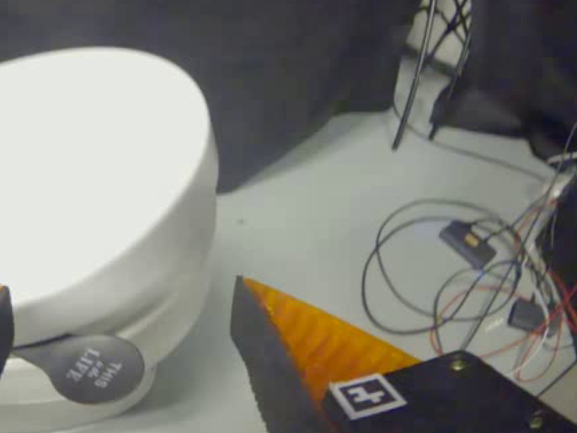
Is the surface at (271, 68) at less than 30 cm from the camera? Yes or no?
No

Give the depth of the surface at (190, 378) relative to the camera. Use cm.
The surface at (190, 378) sits about 54.6 cm away.

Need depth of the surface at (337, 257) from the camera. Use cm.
Roughly 74.3 cm from the viewpoint.

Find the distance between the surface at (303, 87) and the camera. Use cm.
77.5 cm, roughly.

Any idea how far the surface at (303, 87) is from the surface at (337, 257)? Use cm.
About 34.8 cm.

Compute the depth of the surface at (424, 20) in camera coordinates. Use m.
Approximately 0.906 m.

